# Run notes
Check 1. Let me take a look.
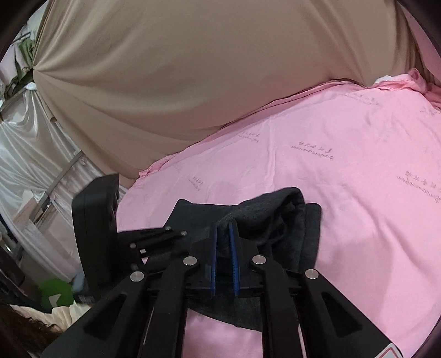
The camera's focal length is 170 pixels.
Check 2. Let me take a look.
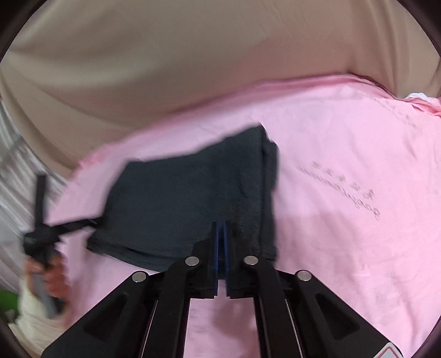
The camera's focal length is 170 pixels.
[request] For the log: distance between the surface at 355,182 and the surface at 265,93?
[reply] ~26.6 centimeters
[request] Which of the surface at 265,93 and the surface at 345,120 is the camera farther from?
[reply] The surface at 265,93 lies farther out.
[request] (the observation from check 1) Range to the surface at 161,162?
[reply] About 85.7 centimeters from the camera.
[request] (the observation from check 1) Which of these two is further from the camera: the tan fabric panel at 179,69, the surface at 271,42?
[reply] The tan fabric panel at 179,69.
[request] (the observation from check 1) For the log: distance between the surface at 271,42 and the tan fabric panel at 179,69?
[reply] About 24.6 centimeters apart.
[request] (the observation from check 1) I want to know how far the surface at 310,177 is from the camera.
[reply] 26.1 centimeters.
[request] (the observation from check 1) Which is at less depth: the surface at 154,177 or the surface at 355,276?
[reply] It's the surface at 355,276.
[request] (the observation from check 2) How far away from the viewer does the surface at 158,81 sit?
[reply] Around 31.6 centimeters.
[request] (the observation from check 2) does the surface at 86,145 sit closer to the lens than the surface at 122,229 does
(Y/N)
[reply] N
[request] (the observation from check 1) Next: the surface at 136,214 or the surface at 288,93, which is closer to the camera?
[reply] Closer: the surface at 288,93
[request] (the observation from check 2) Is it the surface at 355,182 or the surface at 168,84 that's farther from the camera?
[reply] Probably the surface at 168,84.
